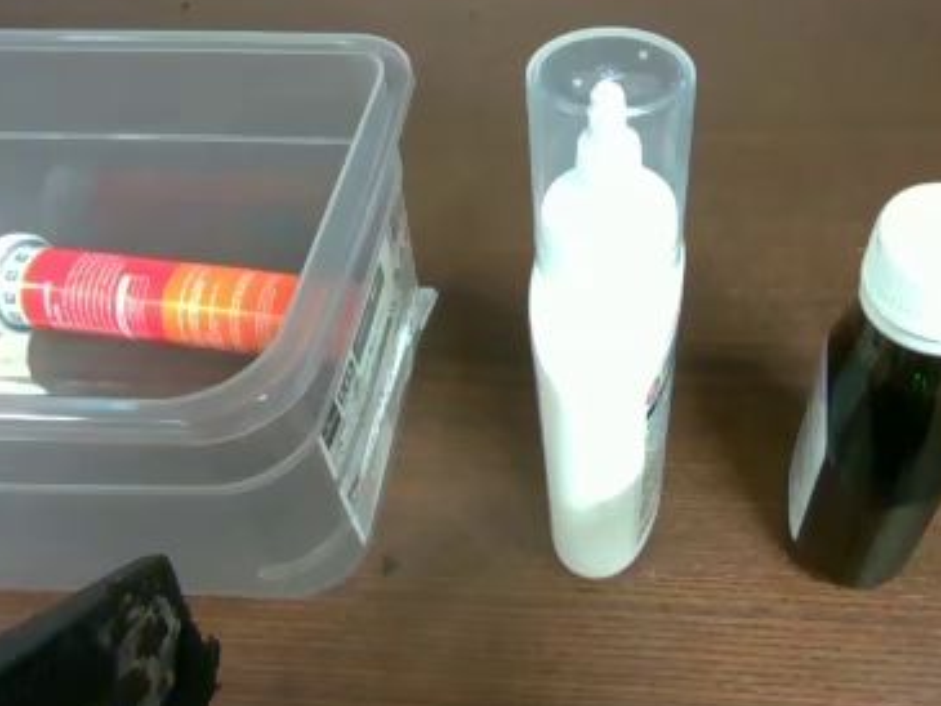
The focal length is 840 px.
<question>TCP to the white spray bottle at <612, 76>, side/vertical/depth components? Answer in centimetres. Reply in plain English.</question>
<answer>The fingertips need to go 0.4 centimetres right, 4.5 centimetres up and 8.0 centimetres forward.</answer>
